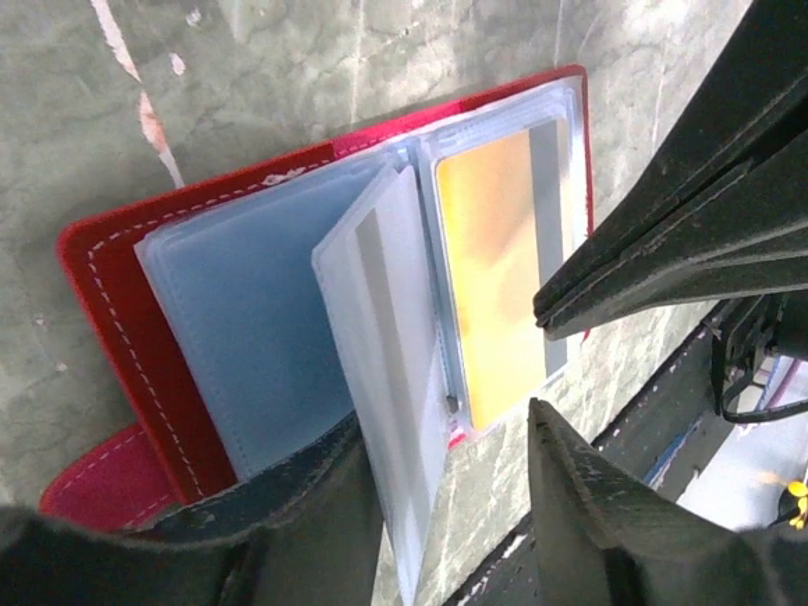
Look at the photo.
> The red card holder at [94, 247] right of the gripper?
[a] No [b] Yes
a
